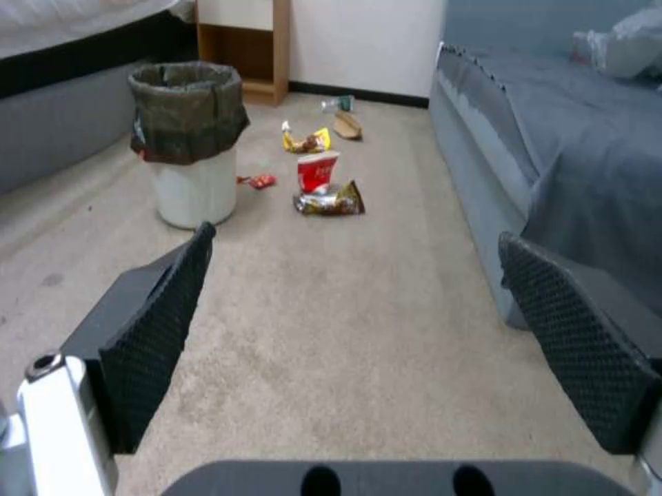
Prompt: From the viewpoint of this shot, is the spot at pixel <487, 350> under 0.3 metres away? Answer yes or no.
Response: no

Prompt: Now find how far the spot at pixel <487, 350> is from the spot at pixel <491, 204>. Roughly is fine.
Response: 27 centimetres

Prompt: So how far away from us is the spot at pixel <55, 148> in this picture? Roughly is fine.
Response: 100 centimetres

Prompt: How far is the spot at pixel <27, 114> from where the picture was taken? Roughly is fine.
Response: 91 centimetres

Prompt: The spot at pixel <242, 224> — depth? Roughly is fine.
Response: 88 centimetres

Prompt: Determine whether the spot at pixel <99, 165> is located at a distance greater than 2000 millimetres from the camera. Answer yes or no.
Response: no

